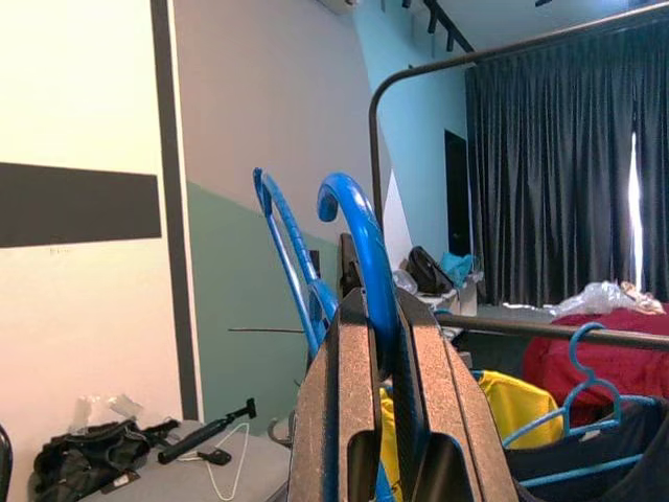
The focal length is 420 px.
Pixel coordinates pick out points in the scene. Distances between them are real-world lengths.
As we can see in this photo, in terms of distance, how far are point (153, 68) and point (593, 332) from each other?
1.298m

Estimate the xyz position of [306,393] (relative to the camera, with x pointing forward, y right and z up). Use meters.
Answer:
(0.072, -0.005, -0.025)

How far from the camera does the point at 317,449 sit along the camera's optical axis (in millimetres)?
62

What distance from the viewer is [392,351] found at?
0.084m

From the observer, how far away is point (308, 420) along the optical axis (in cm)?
6.7

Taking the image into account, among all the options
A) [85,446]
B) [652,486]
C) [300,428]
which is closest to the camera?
[300,428]

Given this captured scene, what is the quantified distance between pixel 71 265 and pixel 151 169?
346 millimetres

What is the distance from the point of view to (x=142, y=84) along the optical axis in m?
1.219

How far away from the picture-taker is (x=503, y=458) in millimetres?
64

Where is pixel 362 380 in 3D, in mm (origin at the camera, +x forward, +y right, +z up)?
(70, 4, -22)

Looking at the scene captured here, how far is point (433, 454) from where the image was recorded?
6.7 cm

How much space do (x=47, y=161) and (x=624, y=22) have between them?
1.188 metres

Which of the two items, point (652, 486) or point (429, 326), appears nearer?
point (429, 326)

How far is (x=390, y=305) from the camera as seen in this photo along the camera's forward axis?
3.33 inches

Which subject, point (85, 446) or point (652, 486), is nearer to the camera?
point (652, 486)

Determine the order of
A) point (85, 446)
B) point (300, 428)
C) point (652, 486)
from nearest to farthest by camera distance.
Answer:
point (300, 428)
point (652, 486)
point (85, 446)

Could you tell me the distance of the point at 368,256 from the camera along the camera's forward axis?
0.290 ft

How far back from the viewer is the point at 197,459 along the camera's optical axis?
1146 millimetres

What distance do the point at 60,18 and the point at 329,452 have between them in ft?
4.358

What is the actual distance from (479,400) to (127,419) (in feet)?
4.240

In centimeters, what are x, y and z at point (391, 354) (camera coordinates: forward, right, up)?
(8.4, 1.1, -2.2)

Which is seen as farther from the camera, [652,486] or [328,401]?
[652,486]
